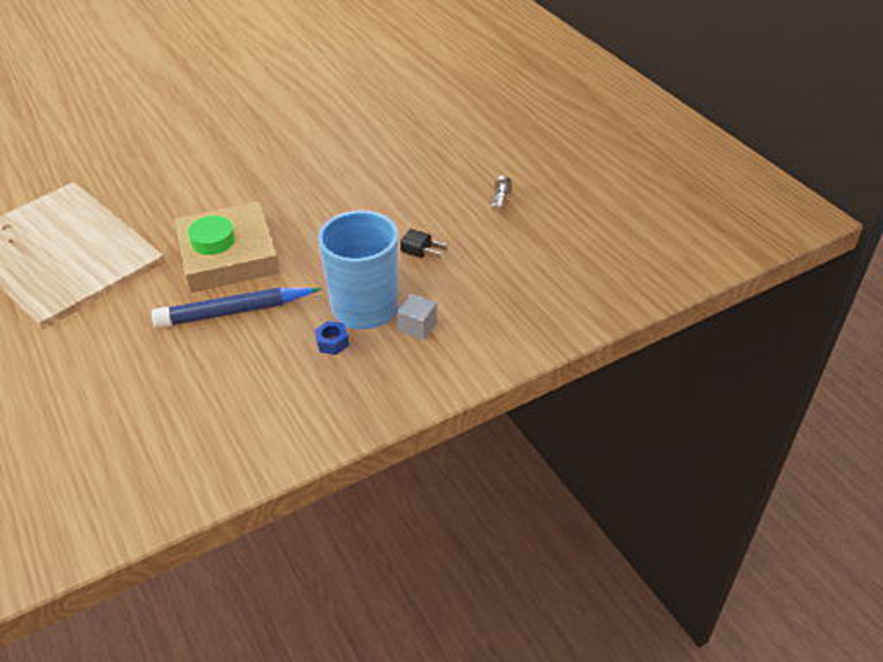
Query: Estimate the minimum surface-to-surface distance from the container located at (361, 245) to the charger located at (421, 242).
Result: 1.8 in.
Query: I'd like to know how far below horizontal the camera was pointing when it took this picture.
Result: 45 degrees.
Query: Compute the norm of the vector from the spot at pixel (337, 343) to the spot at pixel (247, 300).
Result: 3.8 in.
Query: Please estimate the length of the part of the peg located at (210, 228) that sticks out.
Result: 0.6 in.
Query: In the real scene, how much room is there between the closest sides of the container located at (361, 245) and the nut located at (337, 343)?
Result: 0.3 in.
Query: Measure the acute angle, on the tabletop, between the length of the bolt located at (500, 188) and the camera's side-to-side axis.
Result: 76 degrees.
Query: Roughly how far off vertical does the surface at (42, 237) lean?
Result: 90 degrees.
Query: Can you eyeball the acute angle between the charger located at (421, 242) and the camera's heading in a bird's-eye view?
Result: 63 degrees.
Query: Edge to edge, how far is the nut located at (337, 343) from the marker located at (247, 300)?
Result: 1.8 in.
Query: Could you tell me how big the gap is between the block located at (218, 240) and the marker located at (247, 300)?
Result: 1.0 in.
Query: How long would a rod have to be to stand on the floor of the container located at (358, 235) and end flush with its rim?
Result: 3.0 in.
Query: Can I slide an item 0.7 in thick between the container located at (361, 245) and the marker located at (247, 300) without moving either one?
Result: No.
